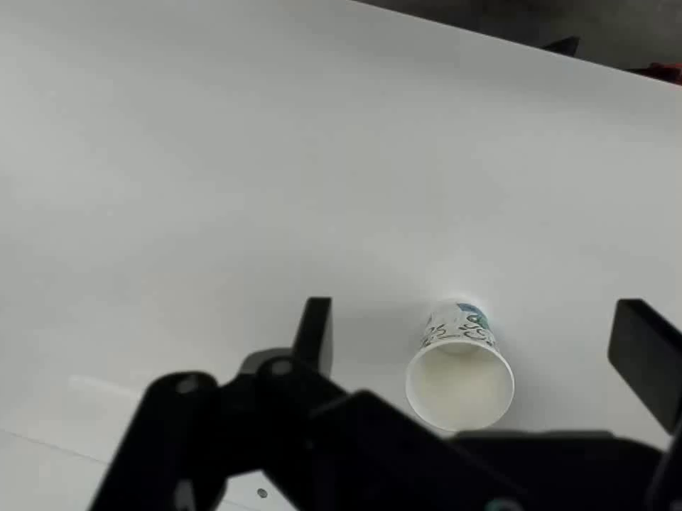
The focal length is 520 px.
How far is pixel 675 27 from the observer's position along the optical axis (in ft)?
3.64

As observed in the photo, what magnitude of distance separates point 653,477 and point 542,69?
41.5 cm

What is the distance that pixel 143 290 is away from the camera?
0.58 m

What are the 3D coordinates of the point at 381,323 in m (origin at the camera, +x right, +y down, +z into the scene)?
(0.043, 0.071, 0.539)

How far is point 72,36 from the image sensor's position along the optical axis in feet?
1.64

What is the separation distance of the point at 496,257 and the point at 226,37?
0.32 metres

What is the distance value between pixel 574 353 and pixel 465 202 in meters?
0.19

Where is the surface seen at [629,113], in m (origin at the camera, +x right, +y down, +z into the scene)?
(0.241, -0.119, 0.423)

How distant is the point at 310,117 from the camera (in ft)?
1.57

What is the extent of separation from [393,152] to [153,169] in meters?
0.24

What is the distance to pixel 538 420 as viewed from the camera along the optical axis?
0.54m

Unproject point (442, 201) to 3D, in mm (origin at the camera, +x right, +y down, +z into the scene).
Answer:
(95, -51, 481)

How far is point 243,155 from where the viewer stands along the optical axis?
50.6 centimetres

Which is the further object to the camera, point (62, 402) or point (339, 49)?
point (62, 402)

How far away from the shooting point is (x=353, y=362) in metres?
0.56

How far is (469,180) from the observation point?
46.9cm

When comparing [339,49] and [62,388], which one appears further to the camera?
[62,388]

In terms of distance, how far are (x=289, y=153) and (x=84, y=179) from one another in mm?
219

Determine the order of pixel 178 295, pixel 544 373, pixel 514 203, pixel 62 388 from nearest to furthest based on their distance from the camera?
pixel 514 203 → pixel 544 373 → pixel 178 295 → pixel 62 388

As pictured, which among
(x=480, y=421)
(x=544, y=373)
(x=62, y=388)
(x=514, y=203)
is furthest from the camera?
(x=62, y=388)

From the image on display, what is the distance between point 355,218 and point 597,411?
0.32m

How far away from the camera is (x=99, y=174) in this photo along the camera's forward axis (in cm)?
54.3

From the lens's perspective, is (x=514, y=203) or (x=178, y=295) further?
(x=178, y=295)
